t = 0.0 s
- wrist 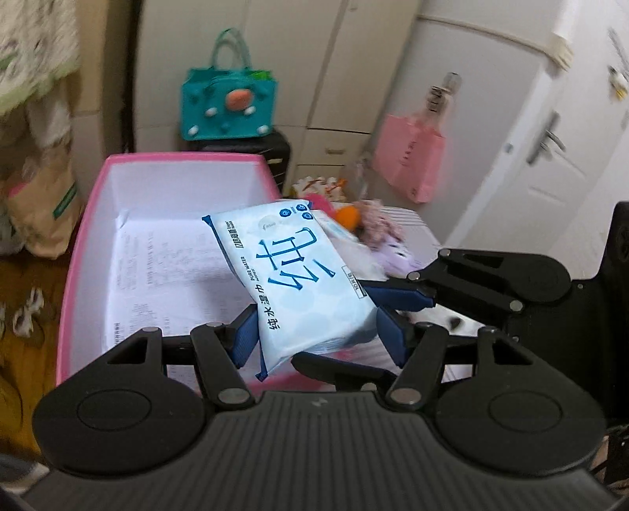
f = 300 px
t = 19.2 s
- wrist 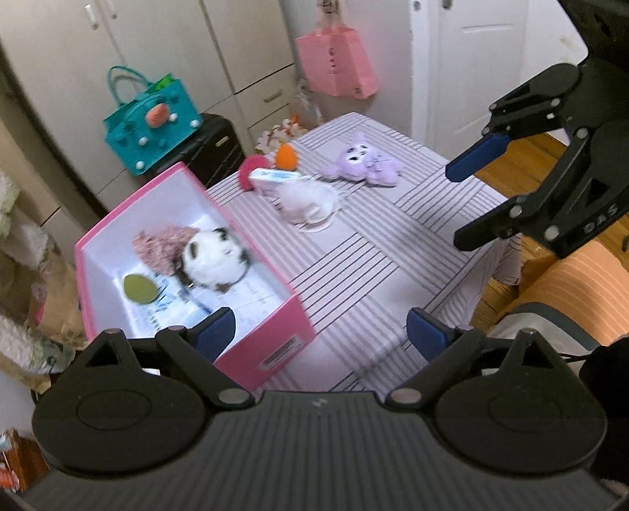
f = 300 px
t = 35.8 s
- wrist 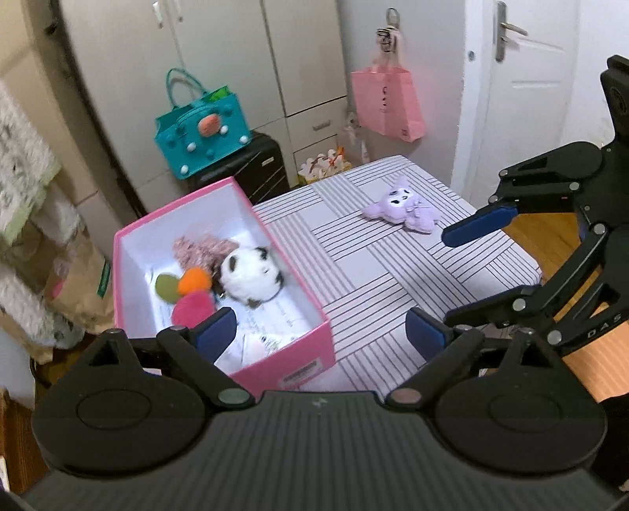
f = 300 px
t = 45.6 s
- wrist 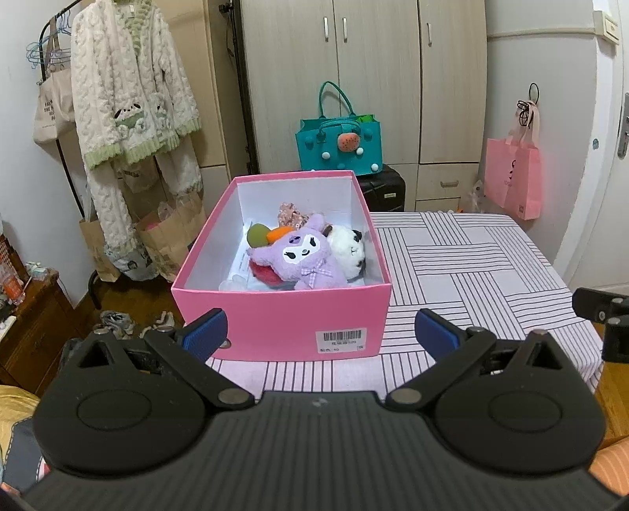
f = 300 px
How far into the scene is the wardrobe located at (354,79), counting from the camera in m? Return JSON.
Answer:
{"answer_m": 0.988}
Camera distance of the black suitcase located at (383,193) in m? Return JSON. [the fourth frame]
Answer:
{"answer_m": 1.028}
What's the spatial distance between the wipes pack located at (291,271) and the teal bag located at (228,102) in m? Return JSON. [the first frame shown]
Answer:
{"answer_m": 0.748}
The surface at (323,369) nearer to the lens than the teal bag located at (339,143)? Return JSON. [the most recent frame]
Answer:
{"answer": true}
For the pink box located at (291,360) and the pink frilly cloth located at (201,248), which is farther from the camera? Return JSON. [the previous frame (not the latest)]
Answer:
{"answer": "pink frilly cloth"}
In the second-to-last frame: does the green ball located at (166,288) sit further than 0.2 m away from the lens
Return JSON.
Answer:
{"answer": true}
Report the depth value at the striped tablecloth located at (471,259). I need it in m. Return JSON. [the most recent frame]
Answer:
{"answer_m": 0.423}
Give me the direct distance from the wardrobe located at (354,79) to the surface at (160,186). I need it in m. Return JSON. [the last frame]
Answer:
{"answer_m": 0.973}
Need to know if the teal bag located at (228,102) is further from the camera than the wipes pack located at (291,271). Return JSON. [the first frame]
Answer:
{"answer": true}
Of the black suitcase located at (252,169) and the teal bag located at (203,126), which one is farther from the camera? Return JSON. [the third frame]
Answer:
{"answer": "black suitcase"}
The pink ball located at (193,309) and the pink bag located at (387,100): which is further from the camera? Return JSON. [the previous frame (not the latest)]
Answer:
{"answer": "pink bag"}
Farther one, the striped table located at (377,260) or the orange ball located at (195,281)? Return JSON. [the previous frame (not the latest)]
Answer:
{"answer": "striped table"}
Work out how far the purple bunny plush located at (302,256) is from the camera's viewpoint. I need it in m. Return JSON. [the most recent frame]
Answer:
{"answer_m": 0.336}
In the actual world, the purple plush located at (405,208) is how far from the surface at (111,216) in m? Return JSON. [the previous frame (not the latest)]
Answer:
{"answer_m": 1.186}
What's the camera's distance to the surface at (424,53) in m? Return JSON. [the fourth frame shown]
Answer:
{"answer_m": 0.934}
